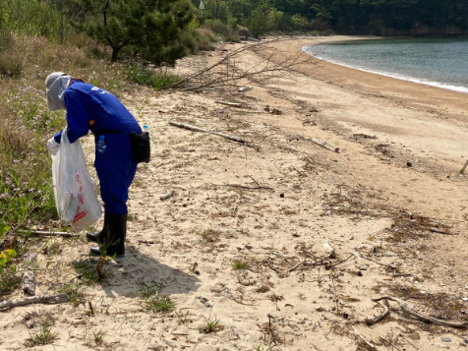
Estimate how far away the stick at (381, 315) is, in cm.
382.3
